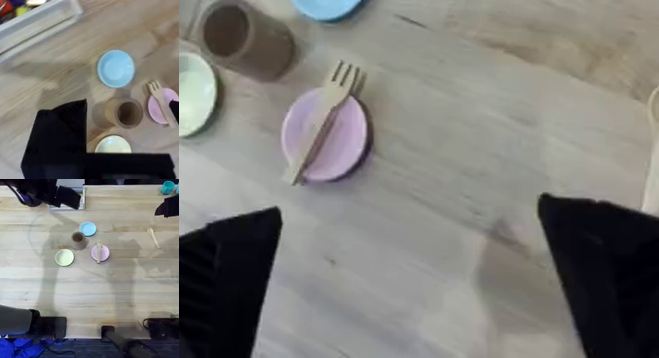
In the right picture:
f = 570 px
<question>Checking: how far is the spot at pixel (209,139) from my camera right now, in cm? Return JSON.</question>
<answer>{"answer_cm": 51.7}</answer>
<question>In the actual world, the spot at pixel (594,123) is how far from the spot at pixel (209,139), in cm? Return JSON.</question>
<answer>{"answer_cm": 33.8}</answer>
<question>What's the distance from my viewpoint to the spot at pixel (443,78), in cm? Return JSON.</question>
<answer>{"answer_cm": 45.2}</answer>
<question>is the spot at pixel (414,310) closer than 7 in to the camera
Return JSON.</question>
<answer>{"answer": false}</answer>
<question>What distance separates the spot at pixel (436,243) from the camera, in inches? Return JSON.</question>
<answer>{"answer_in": 17.5}</answer>
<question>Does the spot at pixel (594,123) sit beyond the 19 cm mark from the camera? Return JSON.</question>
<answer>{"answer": true}</answer>
